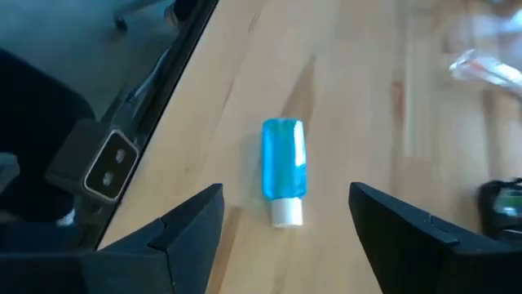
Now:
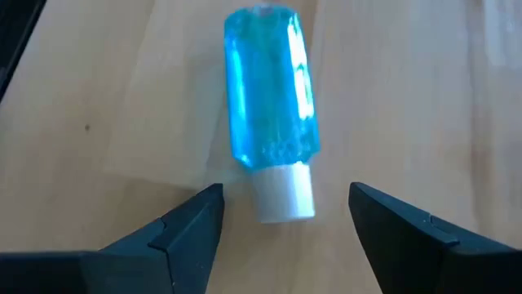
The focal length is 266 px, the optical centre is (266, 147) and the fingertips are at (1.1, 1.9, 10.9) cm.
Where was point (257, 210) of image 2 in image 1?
[271, 221]
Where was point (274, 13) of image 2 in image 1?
[288, 123]
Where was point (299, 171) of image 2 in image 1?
[295, 202]
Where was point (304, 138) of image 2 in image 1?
[300, 186]
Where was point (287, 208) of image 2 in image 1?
[287, 220]
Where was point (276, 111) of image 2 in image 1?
[286, 171]
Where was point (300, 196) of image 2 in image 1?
[295, 214]
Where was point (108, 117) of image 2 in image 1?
[197, 165]
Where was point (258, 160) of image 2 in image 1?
[274, 194]
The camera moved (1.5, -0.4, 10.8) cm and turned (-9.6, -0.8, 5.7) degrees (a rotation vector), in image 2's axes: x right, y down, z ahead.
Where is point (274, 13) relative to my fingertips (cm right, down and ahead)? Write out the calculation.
In image 1: (288, 123)
Lens distortion: small
Corrected for the turn = (288, 123) rotated by (9.6, 0.8, -5.7) degrees = (288, 75)
Parallax in y = 75 - 13 = 62 px
Pixels from centre = 75 - 147 = -72 px
Depth = (focal length × move down - pixels from centre × move ahead) / parallax = (266 × (-0.4) - (-72) × 10.8) / 62 = (-106.4 - (-777.6)) / 62 = 671.2 / 62 = 10.8 cm
Right of the camera = (x - centre x) × depth / focal length = (274 - 266) × 10.8 / 266 = 0.3 cm
Down from the camera = (y - centre y) × depth / focal length = (13 - 147) × 10.8 / 266 = -5.4 cm
Offset = (right, down, depth) - fingertips = (0.3, -5.4, 10.8) - (1.1, 1.9, 10.9) = (-0.8, -7.3, -0.1) cm
If I closed now, would that point be between the fingertips? no
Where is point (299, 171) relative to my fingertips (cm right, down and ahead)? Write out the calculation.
In image 1: (295, 202)
Lens distortion: small, but the parallax is too slight for a reliable depth
Depth ≈ 9.8 cm
Right of the camera = (x - centre x) × depth / focal length = (299 - 266) × 9.8 / 266 = 1.2 cm
Down from the camera = (y - centre y) × depth / focal length = (171 - 147) × 9.8 / 266 = 0.9 cm
Offset = (right, down, depth) - fingertips = (1.2, 0.9, 9.8) - (1.1, 1.9, 10.9) = (0.1, -1.0, -1.1) cm
If I closed now, would that point be between the fingertips? maybe
